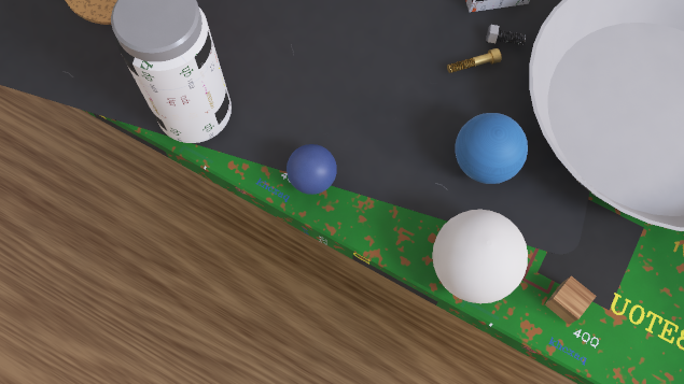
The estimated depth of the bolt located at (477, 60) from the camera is 595 mm.
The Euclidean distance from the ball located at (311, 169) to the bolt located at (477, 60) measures 184 mm.
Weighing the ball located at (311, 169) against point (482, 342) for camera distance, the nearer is the ball located at (311, 169).
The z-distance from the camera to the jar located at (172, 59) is 459 mm.
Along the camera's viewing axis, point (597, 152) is 571 mm out.
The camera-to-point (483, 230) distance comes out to 479 mm.
